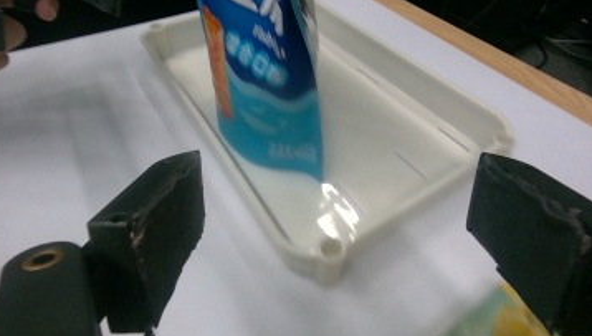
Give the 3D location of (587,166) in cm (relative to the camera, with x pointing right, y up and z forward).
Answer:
(24.8, 0.1, 30.0)

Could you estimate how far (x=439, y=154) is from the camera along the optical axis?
0.992 feet

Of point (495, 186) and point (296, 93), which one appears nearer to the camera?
point (495, 186)

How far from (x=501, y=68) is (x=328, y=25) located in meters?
0.22

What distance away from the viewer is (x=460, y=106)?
1.001 feet

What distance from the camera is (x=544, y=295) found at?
0.07 metres

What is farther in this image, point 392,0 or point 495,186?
point 392,0

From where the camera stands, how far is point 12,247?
24.8cm

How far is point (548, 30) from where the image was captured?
1.70 m

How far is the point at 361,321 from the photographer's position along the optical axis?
215mm

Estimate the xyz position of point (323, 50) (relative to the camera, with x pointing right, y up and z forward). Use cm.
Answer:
(3.2, 13.7, 41.6)

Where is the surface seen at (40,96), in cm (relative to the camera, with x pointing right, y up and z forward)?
(-25.6, 7.1, 35.8)

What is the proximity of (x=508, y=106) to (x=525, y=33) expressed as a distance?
5.446 ft

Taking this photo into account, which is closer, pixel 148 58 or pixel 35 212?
pixel 35 212

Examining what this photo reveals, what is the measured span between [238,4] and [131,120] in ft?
0.59

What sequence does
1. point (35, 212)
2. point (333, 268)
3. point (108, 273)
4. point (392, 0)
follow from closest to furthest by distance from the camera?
point (108, 273)
point (333, 268)
point (35, 212)
point (392, 0)

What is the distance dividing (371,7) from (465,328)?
436mm

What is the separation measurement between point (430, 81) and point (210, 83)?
0.22 metres

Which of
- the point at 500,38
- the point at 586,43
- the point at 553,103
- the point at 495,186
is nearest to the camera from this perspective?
the point at 495,186

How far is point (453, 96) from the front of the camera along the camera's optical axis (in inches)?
12.09

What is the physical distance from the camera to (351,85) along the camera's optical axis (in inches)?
14.54

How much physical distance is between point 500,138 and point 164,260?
26.9 centimetres

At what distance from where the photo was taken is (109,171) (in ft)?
0.96
